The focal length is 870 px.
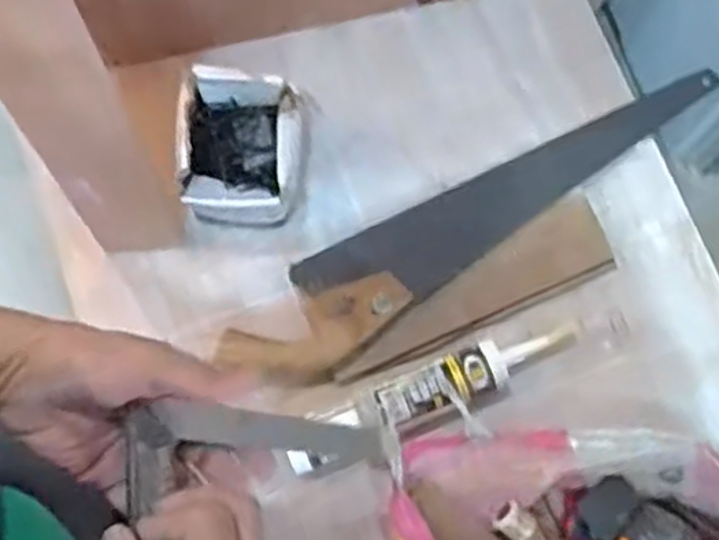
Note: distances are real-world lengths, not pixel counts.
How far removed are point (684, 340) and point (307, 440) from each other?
418 mm

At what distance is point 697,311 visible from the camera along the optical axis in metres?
0.83

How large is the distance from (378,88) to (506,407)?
346mm

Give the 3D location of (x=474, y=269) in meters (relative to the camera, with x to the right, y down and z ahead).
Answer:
(0.110, -0.001, 0.827)

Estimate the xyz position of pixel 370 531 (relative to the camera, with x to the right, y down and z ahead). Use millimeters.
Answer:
(10, 241, 805)

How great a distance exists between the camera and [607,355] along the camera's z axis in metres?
0.82

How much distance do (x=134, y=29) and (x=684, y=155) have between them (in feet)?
2.80

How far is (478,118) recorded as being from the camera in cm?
87.7

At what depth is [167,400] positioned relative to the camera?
541 mm

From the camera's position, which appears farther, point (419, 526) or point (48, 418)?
point (419, 526)

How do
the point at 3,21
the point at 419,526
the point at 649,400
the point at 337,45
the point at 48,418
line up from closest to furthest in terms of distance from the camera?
1. the point at 48,418
2. the point at 3,21
3. the point at 419,526
4. the point at 649,400
5. the point at 337,45

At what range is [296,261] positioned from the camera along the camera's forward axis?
864 mm

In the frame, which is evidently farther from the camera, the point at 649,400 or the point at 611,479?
the point at 649,400

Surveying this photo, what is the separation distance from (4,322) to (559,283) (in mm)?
521

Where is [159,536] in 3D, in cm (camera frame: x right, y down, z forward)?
(-10.5, 14.0, 46.3)

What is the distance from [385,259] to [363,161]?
0.11 m

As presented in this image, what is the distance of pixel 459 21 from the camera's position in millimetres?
891

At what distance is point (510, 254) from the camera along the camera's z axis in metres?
0.83

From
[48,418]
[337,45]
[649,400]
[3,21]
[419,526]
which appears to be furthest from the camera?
[337,45]

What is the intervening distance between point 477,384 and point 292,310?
0.18 m

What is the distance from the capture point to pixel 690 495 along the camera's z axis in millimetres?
734

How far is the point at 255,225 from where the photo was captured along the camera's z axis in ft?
2.85
